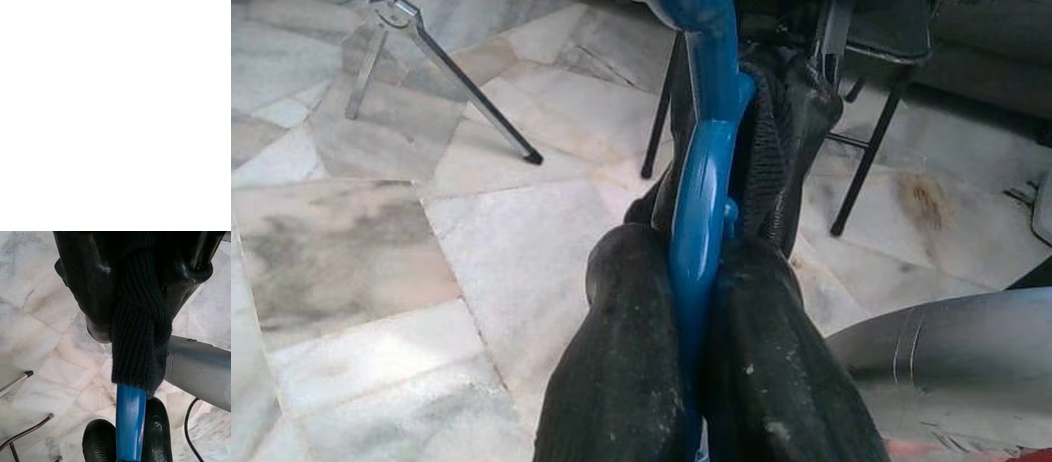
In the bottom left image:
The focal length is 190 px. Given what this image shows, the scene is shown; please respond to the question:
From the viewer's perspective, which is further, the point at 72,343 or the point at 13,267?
the point at 72,343

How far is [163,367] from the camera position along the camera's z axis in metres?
0.071

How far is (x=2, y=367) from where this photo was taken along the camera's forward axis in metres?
0.935

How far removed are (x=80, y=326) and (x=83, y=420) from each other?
2.114 feet

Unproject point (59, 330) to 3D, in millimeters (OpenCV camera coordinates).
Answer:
(-262, -73, 905)

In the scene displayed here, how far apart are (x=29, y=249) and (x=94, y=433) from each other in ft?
2.648

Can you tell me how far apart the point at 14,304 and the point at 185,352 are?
765mm

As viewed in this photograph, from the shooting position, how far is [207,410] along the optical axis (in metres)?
1.293

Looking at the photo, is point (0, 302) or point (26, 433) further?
point (26, 433)

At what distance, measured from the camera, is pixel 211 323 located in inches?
39.49

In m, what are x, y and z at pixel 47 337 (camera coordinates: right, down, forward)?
(-0.314, -0.041, 0.898)

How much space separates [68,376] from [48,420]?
0.360 metres

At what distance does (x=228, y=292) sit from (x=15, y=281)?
3.162 ft

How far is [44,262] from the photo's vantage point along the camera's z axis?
2.473ft

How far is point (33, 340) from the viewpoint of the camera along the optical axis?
893 mm

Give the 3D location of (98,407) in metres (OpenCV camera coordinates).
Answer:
(-0.104, 0.373, 1.175)

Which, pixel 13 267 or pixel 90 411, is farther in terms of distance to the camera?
pixel 90 411

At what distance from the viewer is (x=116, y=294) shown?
0.201 feet

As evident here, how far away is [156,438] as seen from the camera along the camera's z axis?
0.094 meters

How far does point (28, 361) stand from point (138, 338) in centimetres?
98.6

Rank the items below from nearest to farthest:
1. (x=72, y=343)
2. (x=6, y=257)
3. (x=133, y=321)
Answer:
(x=133, y=321) → (x=6, y=257) → (x=72, y=343)

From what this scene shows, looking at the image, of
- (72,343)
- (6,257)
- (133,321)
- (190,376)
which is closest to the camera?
(133,321)

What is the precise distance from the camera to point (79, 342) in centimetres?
93.5
